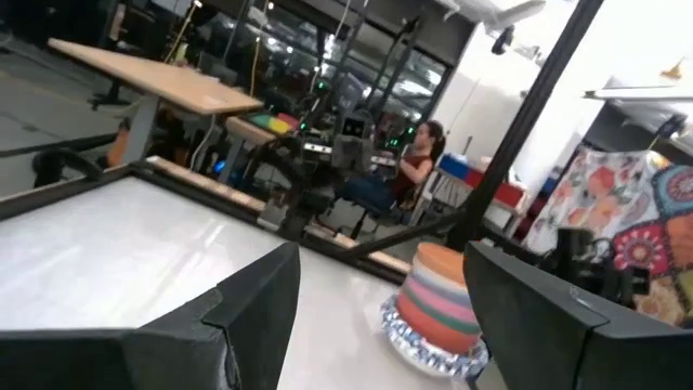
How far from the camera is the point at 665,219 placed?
221.5 centimetres

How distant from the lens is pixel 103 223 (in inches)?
21.97

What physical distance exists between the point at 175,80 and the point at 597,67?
4.457 metres

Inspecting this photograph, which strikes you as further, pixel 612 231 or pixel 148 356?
pixel 612 231

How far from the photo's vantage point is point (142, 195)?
0.707 m

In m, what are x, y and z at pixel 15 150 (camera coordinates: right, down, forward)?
(-2.226, -0.320, 2.310)

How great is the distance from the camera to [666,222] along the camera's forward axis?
86.56 inches

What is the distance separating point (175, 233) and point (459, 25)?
228.13 inches

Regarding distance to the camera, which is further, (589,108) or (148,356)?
(589,108)

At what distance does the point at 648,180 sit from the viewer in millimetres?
2494

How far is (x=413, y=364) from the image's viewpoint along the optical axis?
21.56 inches

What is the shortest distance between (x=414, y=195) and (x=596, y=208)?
4.950ft

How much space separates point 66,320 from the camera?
1.219 ft

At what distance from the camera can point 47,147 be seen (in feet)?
8.318

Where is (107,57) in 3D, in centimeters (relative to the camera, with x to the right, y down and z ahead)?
(-132.5, -76.7, 189.6)

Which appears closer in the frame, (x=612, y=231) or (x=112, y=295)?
(x=112, y=295)

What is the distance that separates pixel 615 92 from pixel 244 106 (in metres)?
3.878

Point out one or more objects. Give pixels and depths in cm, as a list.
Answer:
- orange bowl (443, 260): 58.5 cm
- patterned-rim bowl (420, 346): 53.9 cm
